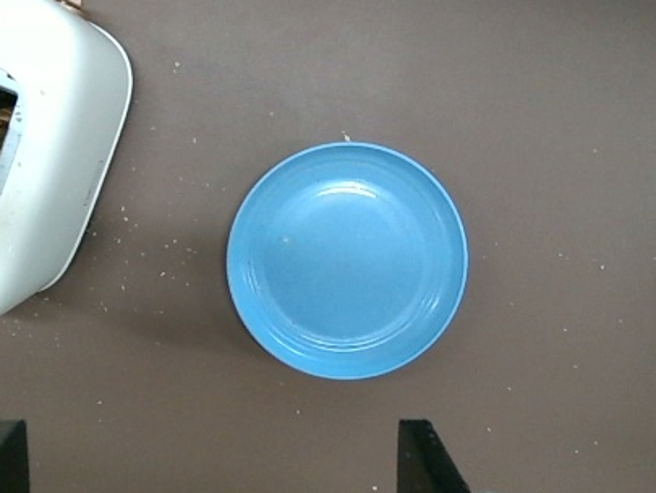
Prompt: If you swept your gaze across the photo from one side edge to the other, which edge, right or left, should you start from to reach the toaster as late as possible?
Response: Right

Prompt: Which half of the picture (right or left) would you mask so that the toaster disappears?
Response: Left

